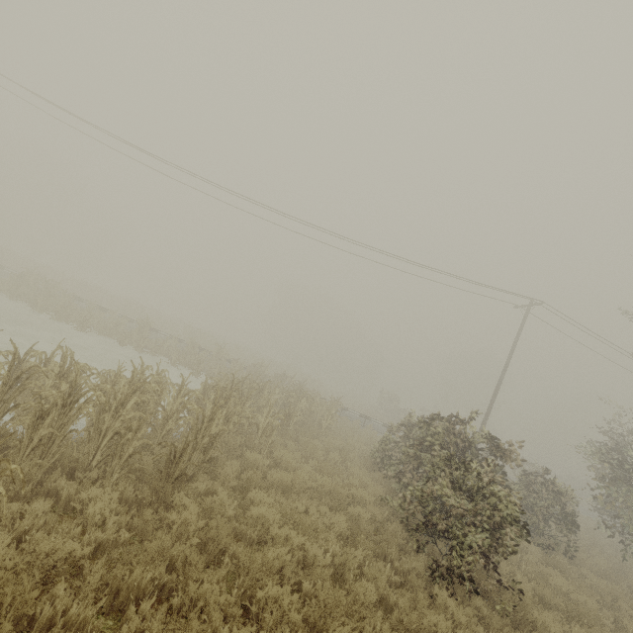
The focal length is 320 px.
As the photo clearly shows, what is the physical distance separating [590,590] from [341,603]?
29.8ft

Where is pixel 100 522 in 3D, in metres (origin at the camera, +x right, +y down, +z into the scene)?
(-3.08, 2.93, 4.50)

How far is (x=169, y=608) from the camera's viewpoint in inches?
156

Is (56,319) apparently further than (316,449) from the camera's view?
Yes

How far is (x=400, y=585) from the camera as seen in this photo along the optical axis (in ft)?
21.0

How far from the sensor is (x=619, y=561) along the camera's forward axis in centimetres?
1406

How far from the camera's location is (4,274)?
984 inches

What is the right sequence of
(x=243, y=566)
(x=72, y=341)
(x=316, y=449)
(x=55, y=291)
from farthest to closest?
(x=55, y=291)
(x=72, y=341)
(x=316, y=449)
(x=243, y=566)

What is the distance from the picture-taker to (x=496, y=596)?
6793 millimetres

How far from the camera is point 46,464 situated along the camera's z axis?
15.2 feet

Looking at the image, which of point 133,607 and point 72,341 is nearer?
point 133,607

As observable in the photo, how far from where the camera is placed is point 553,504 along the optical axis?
1288 cm

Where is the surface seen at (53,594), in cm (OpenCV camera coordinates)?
(-286, 304, 345)

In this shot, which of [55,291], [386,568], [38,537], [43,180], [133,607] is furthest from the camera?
[43,180]

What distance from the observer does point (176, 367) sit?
819 inches

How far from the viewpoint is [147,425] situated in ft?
25.1

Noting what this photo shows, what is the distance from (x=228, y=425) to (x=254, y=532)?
2757mm

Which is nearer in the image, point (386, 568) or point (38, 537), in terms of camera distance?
point (38, 537)

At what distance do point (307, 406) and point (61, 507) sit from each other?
11.3 m
